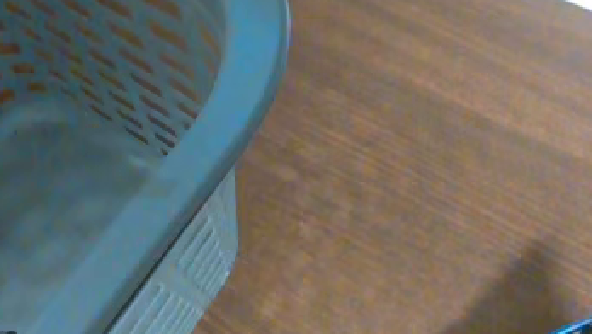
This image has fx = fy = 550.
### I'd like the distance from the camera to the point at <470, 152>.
461 millimeters.

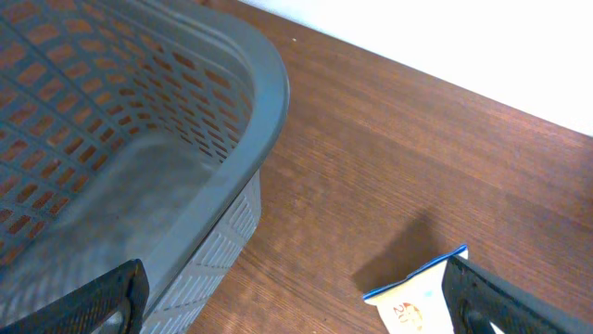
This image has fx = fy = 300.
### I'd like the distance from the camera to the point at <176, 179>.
426 millimeters.

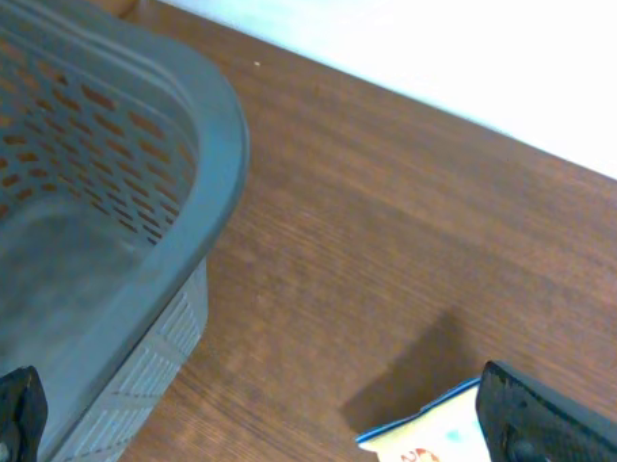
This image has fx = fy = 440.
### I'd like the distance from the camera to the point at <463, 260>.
474 millimeters.

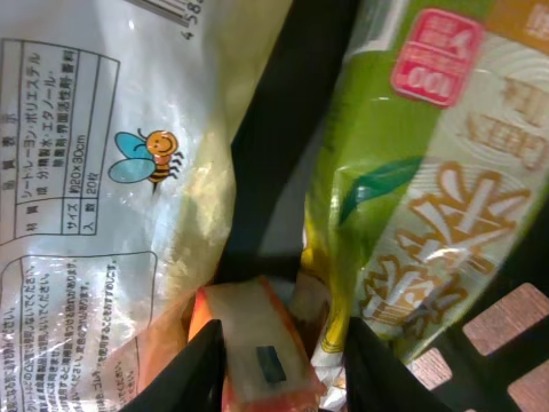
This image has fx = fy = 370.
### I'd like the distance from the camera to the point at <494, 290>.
118 millimeters.

